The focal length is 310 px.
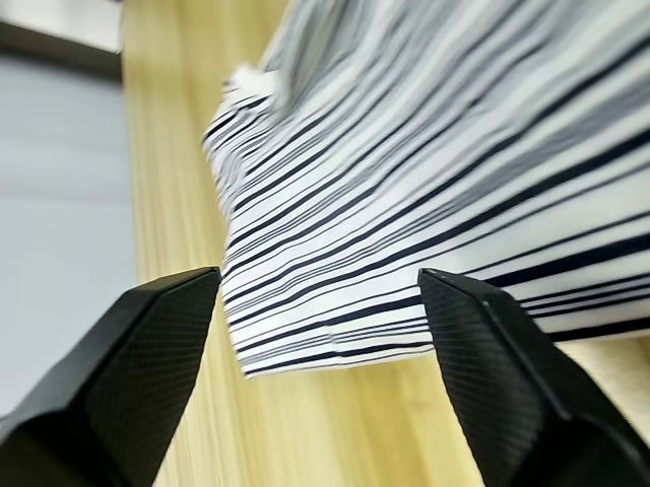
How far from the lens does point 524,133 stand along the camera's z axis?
0.093m

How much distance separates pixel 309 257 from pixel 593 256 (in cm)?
13.2

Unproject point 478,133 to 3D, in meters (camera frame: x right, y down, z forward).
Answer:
(0.051, -0.043, 0.104)

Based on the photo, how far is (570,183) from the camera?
8.5cm

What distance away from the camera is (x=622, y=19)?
0.075 meters

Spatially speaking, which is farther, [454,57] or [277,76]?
[277,76]

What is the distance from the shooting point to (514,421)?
59mm

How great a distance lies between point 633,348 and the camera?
0.252ft

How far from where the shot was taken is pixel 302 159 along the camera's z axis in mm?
194

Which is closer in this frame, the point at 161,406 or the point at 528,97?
the point at 161,406

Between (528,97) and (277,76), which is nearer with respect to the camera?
(528,97)

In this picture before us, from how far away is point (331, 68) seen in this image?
0.172 m

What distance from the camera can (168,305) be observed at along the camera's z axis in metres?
0.071

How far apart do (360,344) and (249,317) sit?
0.402ft

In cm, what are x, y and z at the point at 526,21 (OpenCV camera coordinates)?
(6.1, -7.2, 9.3)

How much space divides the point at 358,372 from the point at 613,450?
12.0 centimetres

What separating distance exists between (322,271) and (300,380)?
7.4cm

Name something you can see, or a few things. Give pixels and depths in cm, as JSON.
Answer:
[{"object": "striped cloth", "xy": [427, 172], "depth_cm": 12.0}]
